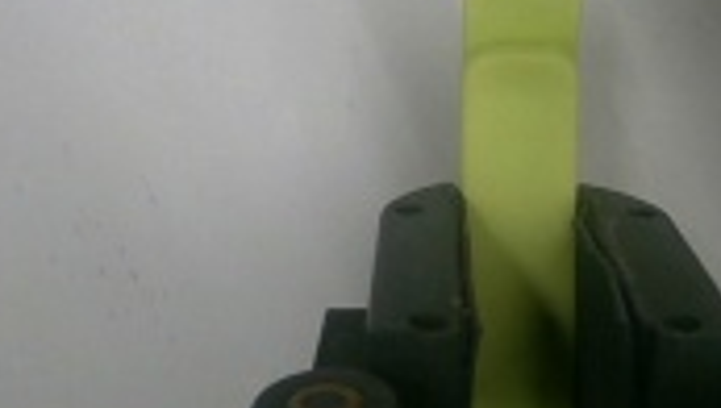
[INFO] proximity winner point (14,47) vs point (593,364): point (593,364)
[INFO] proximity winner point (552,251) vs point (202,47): point (552,251)
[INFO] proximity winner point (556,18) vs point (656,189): point (556,18)
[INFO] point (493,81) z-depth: 8.9 centimetres
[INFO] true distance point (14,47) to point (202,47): 2.5 centimetres
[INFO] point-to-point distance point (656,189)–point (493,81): 4.2 centimetres
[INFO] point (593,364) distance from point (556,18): 3.4 centimetres
